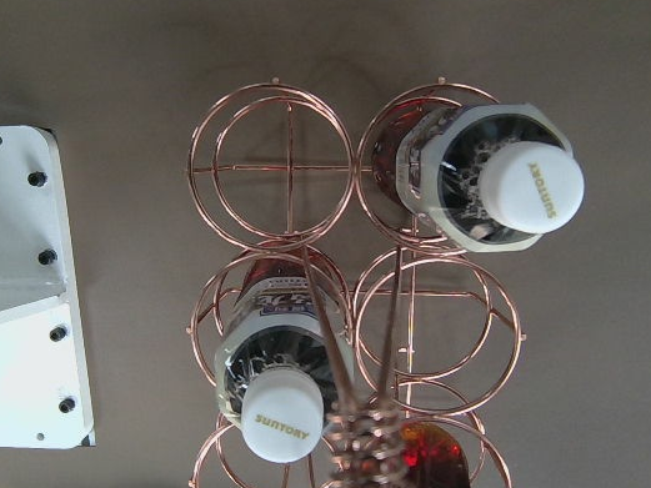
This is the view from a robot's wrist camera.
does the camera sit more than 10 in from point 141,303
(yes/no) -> yes
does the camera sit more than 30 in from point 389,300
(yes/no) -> no
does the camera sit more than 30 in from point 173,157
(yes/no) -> no
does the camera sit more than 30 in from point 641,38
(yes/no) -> no
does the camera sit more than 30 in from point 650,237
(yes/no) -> no
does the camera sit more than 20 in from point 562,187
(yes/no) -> no
